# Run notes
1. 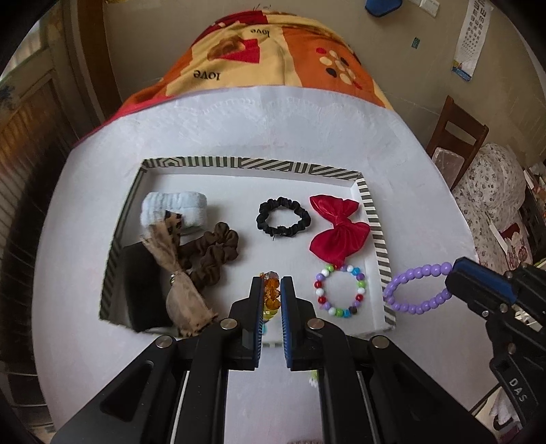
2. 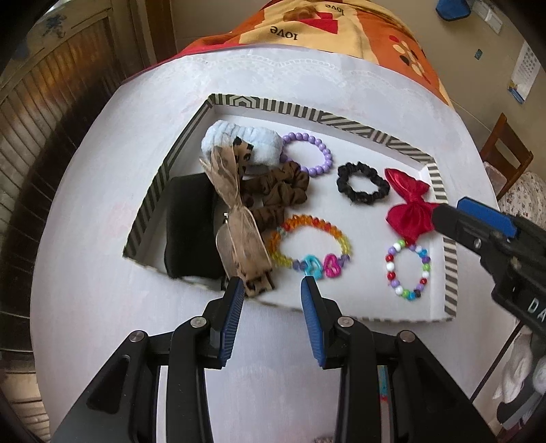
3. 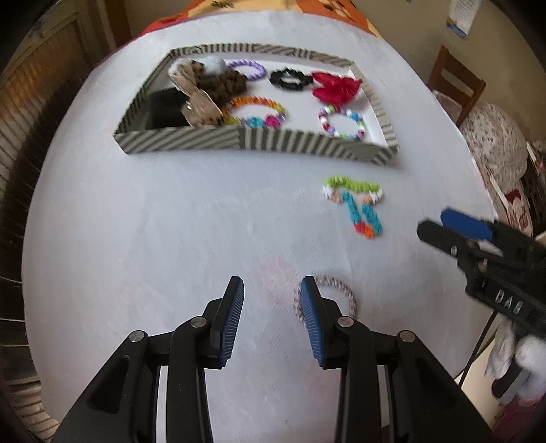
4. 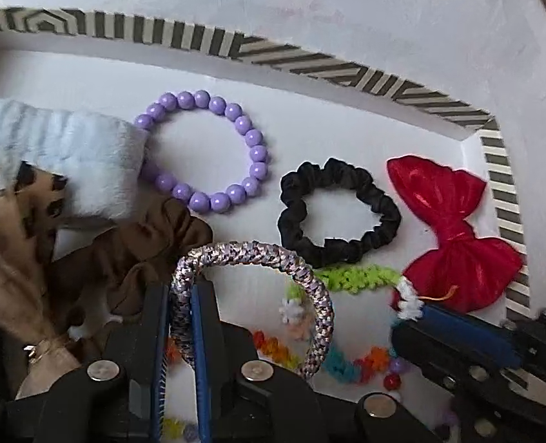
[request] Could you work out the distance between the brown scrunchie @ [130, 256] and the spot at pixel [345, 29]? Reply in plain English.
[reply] A string stretched from the brown scrunchie @ [130, 256] to the spot at pixel [345, 29] would measure 20 centimeters.
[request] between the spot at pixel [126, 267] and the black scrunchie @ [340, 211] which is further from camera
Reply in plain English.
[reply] Checking the spot at pixel [126, 267] against the black scrunchie @ [340, 211], the farther from the camera turns out to be the black scrunchie @ [340, 211].
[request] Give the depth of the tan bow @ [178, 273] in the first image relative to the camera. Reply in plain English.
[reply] The camera sees the tan bow @ [178, 273] in the first image at a depth of 19 centimeters.
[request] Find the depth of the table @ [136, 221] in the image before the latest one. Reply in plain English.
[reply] Along the camera's viewing axis, the table @ [136, 221] in the image before the latest one is 18 centimeters out.
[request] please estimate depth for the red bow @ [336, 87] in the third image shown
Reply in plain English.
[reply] From the look of it, the red bow @ [336, 87] in the third image shown is 25 centimeters from the camera.
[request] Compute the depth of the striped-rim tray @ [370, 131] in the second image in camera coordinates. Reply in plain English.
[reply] The photo places the striped-rim tray @ [370, 131] in the second image at a depth of 23 centimeters.
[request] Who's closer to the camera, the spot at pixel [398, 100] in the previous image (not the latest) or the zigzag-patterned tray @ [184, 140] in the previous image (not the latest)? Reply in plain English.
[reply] Measured from the camera, the closer of the spot at pixel [398, 100] in the previous image (not the latest) and the zigzag-patterned tray @ [184, 140] in the previous image (not the latest) is the zigzag-patterned tray @ [184, 140] in the previous image (not the latest).
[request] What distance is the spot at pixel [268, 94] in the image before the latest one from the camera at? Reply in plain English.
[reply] The depth of the spot at pixel [268, 94] in the image before the latest one is 25 centimeters.
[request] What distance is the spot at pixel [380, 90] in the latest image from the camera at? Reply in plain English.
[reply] The distance between the lens and the spot at pixel [380, 90] in the latest image is 22 centimeters.
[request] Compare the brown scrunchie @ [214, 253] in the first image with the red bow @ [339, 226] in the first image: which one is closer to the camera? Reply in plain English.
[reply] Measured from the camera, the closer of the brown scrunchie @ [214, 253] in the first image and the red bow @ [339, 226] in the first image is the brown scrunchie.
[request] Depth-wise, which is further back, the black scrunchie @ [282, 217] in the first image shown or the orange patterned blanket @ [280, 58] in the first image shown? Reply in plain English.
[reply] Comparing the orange patterned blanket @ [280, 58] in the first image shown and the black scrunchie @ [282, 217] in the first image shown, the more distant object is the orange patterned blanket.
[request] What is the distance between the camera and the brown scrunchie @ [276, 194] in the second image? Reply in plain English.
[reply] The brown scrunchie @ [276, 194] in the second image is at a depth of 19 centimeters.
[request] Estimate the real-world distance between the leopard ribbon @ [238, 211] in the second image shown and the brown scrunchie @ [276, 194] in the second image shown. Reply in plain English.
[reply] As the crow flies, the leopard ribbon @ [238, 211] in the second image shown to the brown scrunchie @ [276, 194] in the second image shown is 4 centimeters.
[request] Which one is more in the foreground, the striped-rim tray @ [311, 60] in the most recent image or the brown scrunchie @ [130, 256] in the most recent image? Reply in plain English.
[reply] Measured from the camera, the closer of the striped-rim tray @ [311, 60] in the most recent image and the brown scrunchie @ [130, 256] in the most recent image is the brown scrunchie.
